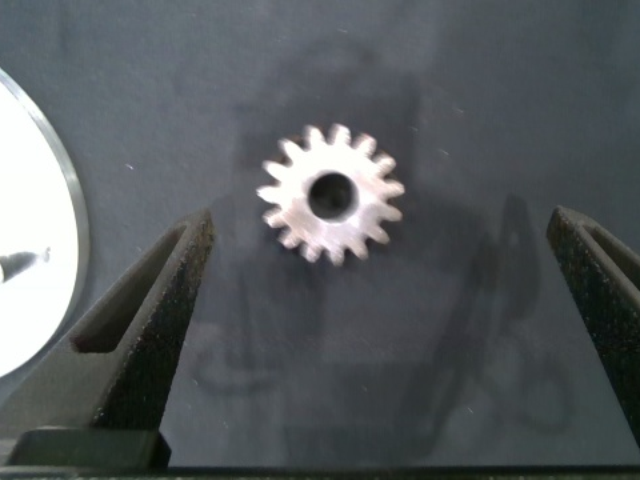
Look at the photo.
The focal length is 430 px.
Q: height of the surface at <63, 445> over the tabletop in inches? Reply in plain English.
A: It's 4.0 inches up.
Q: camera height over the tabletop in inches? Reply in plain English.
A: It's 6.0 inches up.
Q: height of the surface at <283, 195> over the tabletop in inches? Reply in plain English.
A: It's 0.9 inches up.
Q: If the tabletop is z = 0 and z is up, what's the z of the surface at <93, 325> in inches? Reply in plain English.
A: It's 3.1 inches up.
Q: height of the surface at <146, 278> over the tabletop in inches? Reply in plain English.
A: Its height is 2.5 inches.
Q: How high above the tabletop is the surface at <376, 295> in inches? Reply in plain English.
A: Its height is 0.0 inches.
